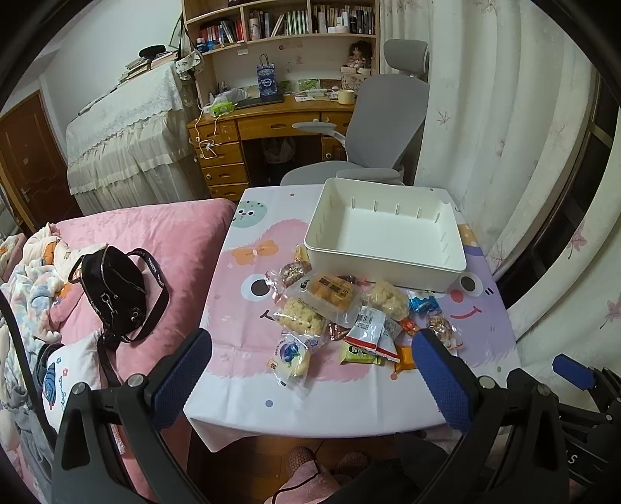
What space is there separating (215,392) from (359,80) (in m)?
1.78

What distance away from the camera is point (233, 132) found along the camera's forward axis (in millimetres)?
1236

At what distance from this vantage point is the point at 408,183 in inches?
34.24

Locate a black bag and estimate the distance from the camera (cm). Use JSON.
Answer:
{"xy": [113, 291], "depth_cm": 50.3}

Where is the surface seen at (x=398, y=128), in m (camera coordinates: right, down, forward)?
(0.337, -0.510, 0.757)

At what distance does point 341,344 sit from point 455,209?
0.54 metres

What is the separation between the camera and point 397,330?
383 millimetres

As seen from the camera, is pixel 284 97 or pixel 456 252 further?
pixel 284 97

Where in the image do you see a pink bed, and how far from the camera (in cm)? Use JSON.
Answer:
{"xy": [155, 240], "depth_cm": 79.7}

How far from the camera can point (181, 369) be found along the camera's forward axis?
7.7 cm

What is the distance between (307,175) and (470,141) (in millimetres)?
771

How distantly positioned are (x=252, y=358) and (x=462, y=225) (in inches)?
24.64

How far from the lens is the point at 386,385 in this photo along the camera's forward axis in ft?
1.14

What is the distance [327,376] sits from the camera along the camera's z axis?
1.210 ft

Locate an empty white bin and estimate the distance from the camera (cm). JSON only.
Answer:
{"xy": [388, 264], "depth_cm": 41.4}

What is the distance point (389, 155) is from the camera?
82.3cm

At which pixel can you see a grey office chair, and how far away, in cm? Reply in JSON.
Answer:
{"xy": [384, 128], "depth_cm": 82.3}

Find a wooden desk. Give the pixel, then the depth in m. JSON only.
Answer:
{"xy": [264, 124], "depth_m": 1.202}

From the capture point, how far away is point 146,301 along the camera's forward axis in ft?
2.10

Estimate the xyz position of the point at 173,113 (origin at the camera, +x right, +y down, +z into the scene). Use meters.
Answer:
(-0.887, -0.976, 1.147)

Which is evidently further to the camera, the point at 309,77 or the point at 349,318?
the point at 309,77

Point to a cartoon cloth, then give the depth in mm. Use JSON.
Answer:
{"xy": [241, 349], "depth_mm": 407}

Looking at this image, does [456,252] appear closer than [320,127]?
Yes
